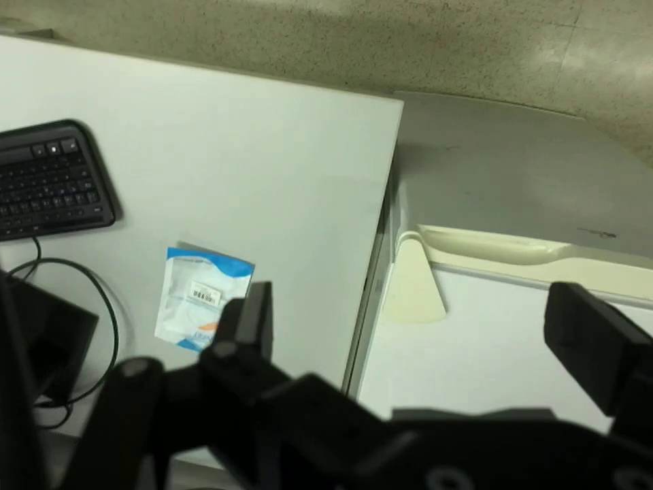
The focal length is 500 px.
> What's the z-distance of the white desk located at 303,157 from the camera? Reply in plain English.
The white desk located at 303,157 appears at a camera distance of 66.9 cm.
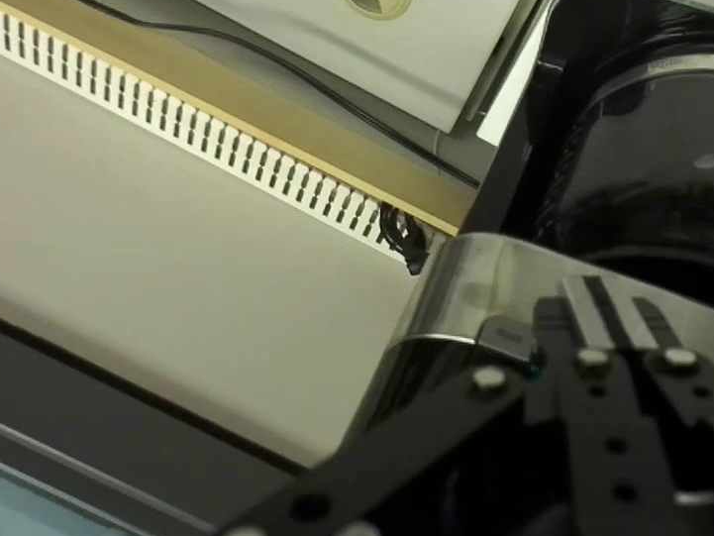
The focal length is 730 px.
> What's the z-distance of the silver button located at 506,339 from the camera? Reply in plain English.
The silver button located at 506,339 appears at a camera distance of 21.7 cm.
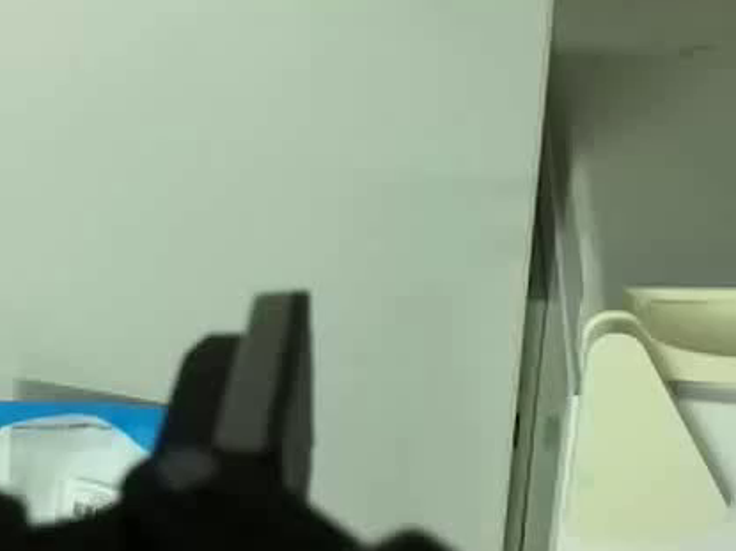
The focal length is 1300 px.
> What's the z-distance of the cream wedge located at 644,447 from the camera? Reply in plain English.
The cream wedge located at 644,447 appears at a camera distance of 57.9 cm.
